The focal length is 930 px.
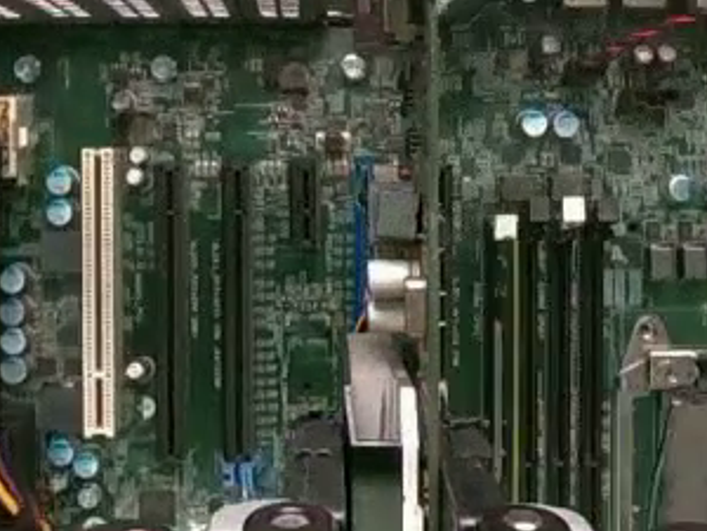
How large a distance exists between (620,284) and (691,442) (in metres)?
0.055

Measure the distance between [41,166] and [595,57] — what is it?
17.0 centimetres

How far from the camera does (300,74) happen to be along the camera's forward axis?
0.926 feet

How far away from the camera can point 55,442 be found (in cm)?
28.5

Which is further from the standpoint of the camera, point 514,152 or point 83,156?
point 514,152

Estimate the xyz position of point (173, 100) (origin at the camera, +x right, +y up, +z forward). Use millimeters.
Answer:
(-56, 51, 283)

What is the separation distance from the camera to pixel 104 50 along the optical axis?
280mm

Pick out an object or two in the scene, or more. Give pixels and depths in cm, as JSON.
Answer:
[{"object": "gpu", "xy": [382, 494], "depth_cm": 13.9}]

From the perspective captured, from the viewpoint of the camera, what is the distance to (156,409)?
0.943 feet

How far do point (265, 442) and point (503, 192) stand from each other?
0.107 meters

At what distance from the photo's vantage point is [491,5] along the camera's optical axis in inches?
11.21

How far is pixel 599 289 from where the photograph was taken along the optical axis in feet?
0.952

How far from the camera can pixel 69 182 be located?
276 millimetres

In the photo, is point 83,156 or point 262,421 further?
point 262,421

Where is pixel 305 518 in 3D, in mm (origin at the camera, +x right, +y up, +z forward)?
(-6, -30, 113)

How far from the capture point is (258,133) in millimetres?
285

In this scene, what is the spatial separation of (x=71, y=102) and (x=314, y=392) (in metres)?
0.117
